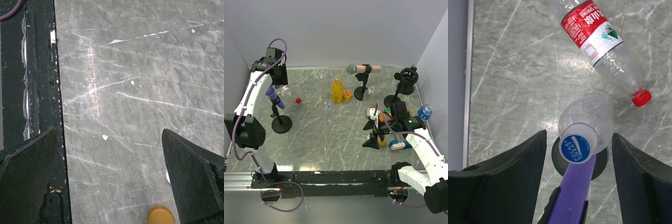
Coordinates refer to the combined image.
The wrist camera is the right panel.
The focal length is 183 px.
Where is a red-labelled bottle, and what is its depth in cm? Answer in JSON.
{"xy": [599, 44], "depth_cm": 27.4}
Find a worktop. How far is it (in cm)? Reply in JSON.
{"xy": [508, 70], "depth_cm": 36.3}
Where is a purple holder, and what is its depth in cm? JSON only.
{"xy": [573, 192], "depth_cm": 18.0}
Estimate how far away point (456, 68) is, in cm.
37.1
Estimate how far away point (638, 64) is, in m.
0.310
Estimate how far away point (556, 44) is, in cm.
34.2
